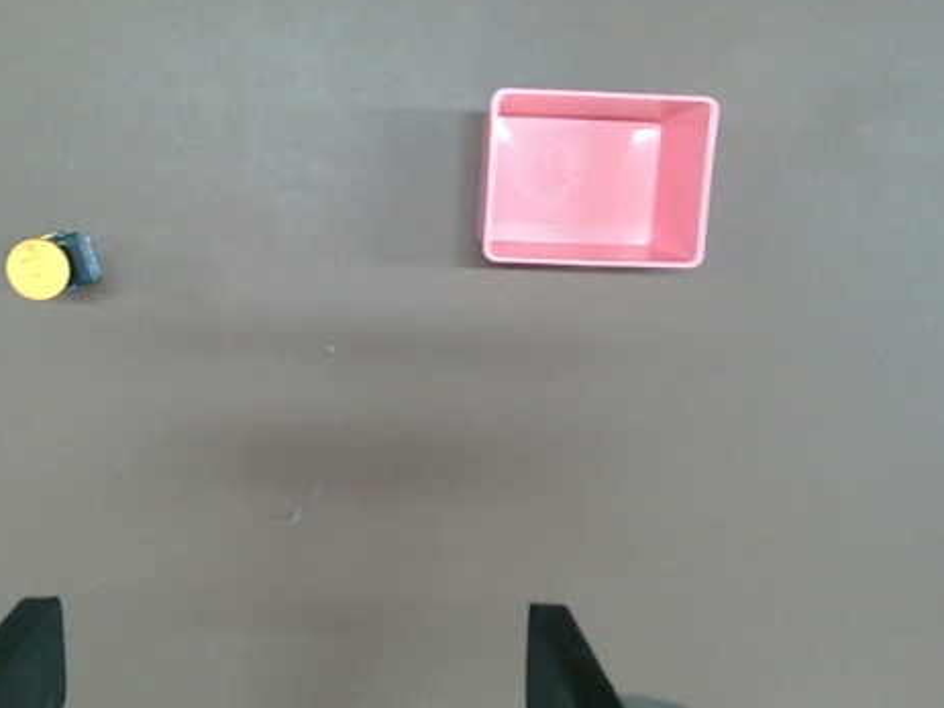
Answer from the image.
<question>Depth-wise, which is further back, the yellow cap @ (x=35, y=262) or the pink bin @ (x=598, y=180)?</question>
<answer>The more distant is the pink bin.</answer>
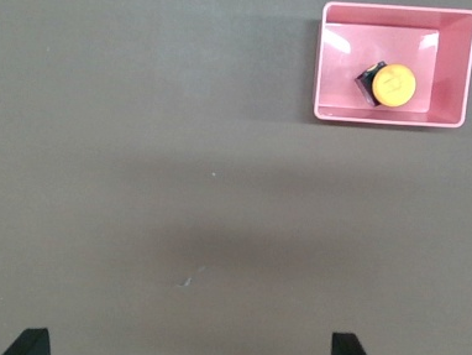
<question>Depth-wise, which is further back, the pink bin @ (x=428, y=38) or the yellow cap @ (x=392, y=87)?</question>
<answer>The more distant is the pink bin.</answer>
